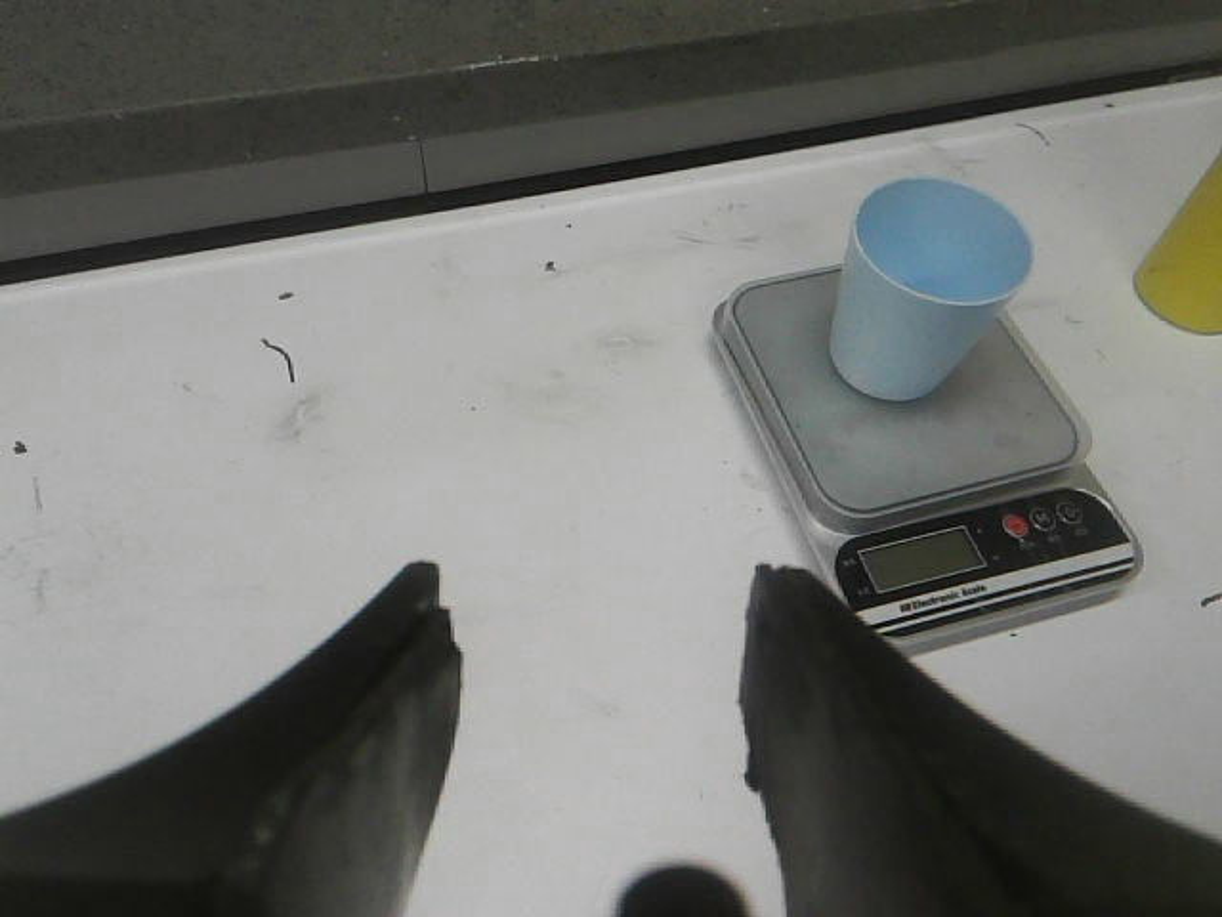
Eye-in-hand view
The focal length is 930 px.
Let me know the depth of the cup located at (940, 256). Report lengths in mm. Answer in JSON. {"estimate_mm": 433}
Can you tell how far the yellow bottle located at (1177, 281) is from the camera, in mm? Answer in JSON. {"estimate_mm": 527}
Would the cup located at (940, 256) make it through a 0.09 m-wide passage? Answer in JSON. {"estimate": true}
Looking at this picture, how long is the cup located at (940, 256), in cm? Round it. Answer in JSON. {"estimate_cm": 10}
